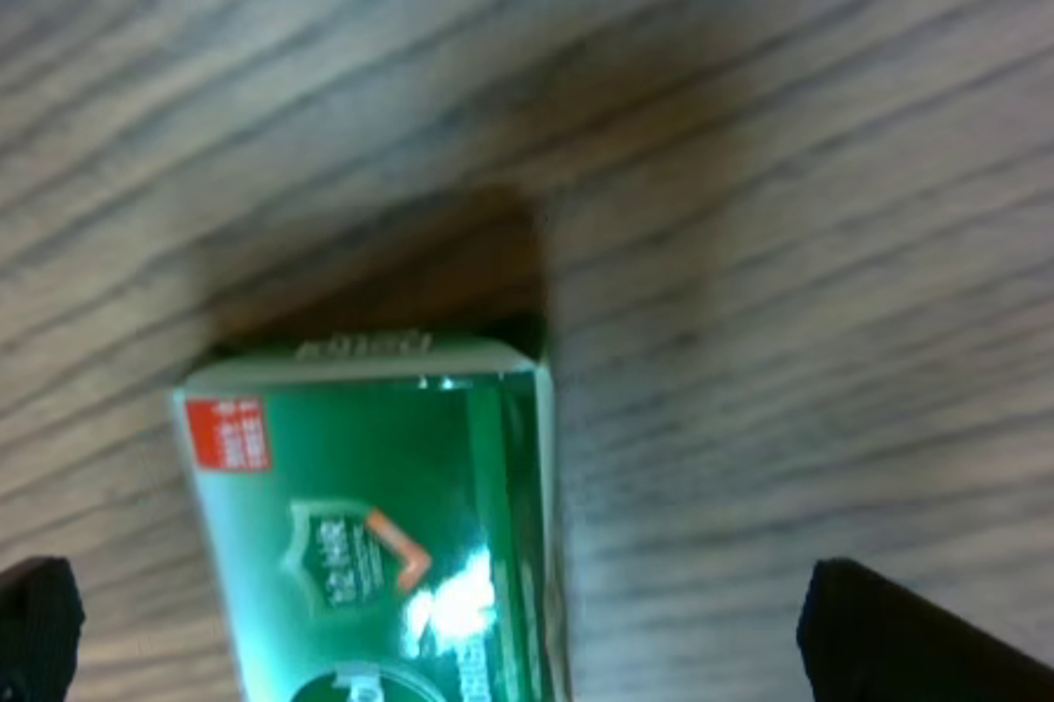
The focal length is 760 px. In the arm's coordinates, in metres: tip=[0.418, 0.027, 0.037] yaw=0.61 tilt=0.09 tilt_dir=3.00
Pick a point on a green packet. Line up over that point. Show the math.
Green packet: at (371, 436)
Where the gripper would land: (435, 531)
Offset right in the image ≈ -0.009 m
Offset up in the image ≈ 0.015 m
Image right, in the arm's axes = (cos(yaw), sin(yaw)) = (cos(0.61), sin(0.61)) = (0.820, 0.573)
Image up, in the arm's axes = (-sin(yaw), cos(yaw)) = (-0.573, 0.820)
Move = offset right × image right + offset up × image up = -0.009 × (0.820, 0.573) + 0.015 × (-0.573, 0.820) = (-0.016, 0.007) m
Goal = tip + move = (0.418, 0.027) + (-0.016, 0.007) = (0.402, 0.034) m
Distance to move = √((-0.016)² + 0.007²) = 0.017 m
Already lined up (within 0.02 m)? 0.017 < 0.02, so yes
